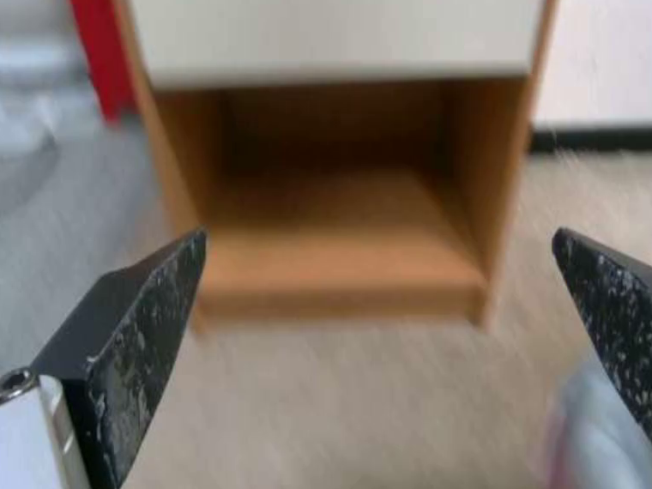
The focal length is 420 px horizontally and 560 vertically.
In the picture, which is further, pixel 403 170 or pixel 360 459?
pixel 403 170

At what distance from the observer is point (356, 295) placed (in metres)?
0.55

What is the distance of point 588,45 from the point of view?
2.341 ft

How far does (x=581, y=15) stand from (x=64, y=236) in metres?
0.91

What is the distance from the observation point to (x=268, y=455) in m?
0.47

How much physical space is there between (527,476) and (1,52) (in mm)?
1202

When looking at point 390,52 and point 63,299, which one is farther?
point 63,299

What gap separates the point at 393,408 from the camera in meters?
0.50

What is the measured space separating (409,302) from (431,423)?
0.12 m

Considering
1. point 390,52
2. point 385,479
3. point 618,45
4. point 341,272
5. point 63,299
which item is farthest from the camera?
point 618,45

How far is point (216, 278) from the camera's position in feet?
1.76

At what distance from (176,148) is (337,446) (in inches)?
12.17

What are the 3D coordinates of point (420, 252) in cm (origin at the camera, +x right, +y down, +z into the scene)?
(12.6, 0.8, 55.3)

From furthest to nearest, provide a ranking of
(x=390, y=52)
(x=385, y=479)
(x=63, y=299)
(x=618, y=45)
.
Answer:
(x=618, y=45)
(x=63, y=299)
(x=385, y=479)
(x=390, y=52)

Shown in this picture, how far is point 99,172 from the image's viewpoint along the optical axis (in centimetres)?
82.0

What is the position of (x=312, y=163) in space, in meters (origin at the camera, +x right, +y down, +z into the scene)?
(-0.021, -0.100, 0.689)

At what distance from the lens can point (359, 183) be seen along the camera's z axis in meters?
0.65

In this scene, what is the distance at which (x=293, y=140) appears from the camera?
28.82 inches

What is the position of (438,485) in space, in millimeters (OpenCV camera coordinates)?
(119, 191, 440)

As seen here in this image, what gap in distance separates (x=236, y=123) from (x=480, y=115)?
0.41 metres

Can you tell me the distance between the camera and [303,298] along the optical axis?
55.0cm

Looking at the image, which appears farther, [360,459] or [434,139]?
[434,139]

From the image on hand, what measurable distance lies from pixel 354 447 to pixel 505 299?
27.9 cm
